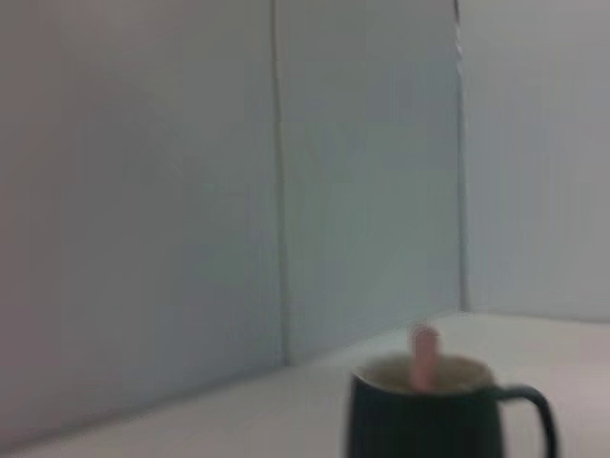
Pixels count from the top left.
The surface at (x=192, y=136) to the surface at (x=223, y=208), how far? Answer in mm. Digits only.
81
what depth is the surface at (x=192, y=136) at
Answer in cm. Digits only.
58.5
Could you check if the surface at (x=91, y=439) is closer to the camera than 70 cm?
Yes.
